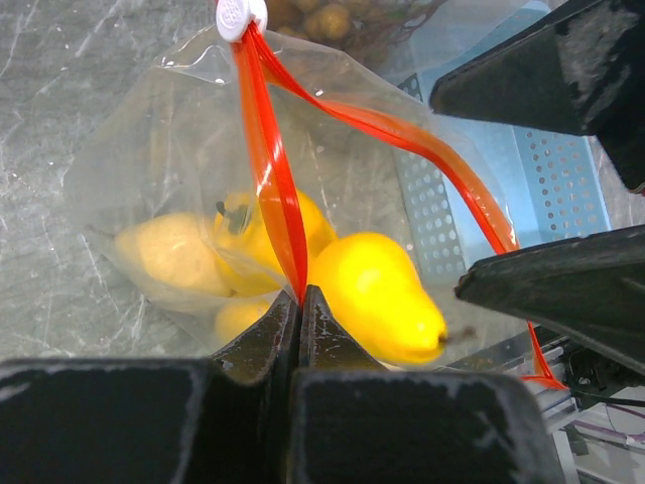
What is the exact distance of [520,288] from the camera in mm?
98

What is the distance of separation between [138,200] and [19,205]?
0.282ft

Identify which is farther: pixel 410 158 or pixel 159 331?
pixel 410 158

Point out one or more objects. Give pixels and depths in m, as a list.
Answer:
- red zipper [267, 171]: 0.122 m
- bag [151, 141]: 0.347 m

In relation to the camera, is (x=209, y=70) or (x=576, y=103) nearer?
(x=576, y=103)

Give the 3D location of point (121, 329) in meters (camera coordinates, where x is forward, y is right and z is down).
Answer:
(0.319, -0.163, 0.069)

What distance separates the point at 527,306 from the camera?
3.93 inches

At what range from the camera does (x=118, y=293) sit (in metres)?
0.322

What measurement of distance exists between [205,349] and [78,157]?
192 mm

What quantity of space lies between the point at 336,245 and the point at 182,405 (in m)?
0.194

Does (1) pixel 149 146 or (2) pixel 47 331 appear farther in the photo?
(1) pixel 149 146

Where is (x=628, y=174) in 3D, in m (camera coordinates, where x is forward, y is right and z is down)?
(0.147, 0.116, -0.026)

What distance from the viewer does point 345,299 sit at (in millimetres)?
204

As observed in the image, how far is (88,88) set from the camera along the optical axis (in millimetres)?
335

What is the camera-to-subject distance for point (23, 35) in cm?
32.3

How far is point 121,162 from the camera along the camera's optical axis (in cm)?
33.6

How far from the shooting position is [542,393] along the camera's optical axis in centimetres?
46.5

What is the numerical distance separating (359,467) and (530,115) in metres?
0.170
